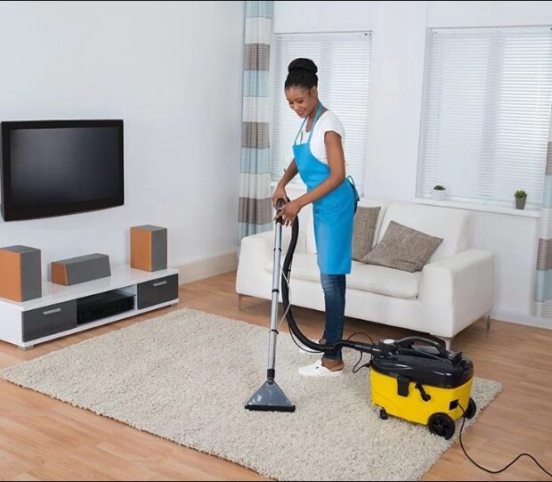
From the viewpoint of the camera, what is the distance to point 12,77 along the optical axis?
4.26 m

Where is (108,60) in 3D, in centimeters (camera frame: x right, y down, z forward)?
(-107, -115, 486)

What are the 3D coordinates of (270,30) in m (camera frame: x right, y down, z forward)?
(-0.04, -1.61, 5.88)

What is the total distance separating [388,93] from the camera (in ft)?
17.5

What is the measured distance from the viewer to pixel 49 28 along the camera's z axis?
174 inches

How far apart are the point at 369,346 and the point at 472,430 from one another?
0.55 m

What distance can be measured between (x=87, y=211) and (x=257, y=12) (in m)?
2.15

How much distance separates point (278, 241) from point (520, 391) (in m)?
1.44

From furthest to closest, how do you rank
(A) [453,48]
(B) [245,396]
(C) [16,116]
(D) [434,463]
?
1. (A) [453,48]
2. (C) [16,116]
3. (B) [245,396]
4. (D) [434,463]

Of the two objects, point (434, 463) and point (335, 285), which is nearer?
point (434, 463)

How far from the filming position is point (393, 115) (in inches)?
210

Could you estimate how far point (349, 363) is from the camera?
3.95m

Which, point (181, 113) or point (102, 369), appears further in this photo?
point (181, 113)

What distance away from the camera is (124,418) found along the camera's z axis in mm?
3215

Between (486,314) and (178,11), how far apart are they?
294 centimetres

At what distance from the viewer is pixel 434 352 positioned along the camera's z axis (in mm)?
3160

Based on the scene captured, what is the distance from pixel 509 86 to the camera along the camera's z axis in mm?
4957

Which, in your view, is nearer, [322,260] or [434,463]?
[434,463]

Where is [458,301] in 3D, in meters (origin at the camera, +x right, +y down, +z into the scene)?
(1.00, 0.33, 4.18)

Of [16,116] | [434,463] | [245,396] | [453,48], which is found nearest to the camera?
[434,463]

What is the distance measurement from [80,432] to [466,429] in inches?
63.1

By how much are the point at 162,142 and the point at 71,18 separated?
1121 millimetres

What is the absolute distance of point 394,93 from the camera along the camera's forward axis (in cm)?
530
